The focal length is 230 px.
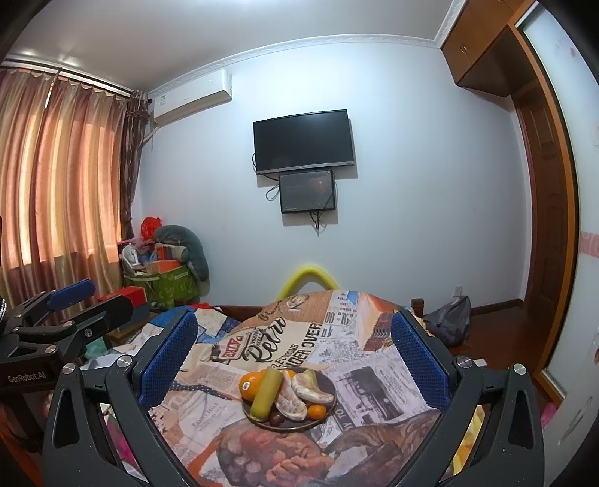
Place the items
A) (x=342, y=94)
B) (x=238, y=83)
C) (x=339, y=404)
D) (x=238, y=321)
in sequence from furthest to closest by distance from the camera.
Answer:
(x=238, y=83) → (x=342, y=94) → (x=238, y=321) → (x=339, y=404)

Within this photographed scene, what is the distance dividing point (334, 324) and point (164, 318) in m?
0.872

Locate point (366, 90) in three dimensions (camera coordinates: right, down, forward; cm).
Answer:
(57.6, -123.3, 144.3)

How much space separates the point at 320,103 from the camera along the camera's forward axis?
153.4cm

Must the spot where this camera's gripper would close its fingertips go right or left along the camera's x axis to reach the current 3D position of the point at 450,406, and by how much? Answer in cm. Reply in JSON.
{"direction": "right", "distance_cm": 5.0}

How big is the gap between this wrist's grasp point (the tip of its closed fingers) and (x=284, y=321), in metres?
0.708

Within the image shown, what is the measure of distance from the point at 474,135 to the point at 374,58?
3.456ft

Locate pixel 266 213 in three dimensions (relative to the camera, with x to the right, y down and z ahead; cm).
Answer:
(-20.1, -26.5, 175.5)

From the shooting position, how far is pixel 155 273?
60.36 inches

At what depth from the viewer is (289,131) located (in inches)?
60.73

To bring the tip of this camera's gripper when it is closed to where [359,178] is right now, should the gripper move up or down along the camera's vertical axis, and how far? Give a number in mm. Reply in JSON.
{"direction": "up", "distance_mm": 541}

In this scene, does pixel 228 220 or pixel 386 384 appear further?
pixel 228 220

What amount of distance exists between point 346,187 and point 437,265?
0.940 metres

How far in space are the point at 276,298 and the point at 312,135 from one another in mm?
1288

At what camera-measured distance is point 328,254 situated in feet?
5.615

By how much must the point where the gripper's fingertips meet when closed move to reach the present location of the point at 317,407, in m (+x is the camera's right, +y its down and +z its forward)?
(0.042, 0.246, 0.210)

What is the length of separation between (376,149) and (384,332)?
53.09 inches

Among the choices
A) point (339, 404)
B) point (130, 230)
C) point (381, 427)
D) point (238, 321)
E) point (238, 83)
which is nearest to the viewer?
point (381, 427)

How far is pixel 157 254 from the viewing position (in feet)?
5.508

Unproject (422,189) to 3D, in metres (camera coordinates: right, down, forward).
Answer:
(0.967, -0.436, 1.491)

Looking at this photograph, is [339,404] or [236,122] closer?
[339,404]

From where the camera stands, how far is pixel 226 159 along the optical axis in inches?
69.01

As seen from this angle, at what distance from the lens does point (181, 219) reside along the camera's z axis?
1910 mm

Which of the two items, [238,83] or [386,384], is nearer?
[386,384]

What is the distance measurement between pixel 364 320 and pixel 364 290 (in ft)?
3.233

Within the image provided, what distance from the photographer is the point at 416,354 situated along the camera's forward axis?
0.091 metres

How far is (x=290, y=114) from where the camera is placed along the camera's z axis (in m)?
1.595
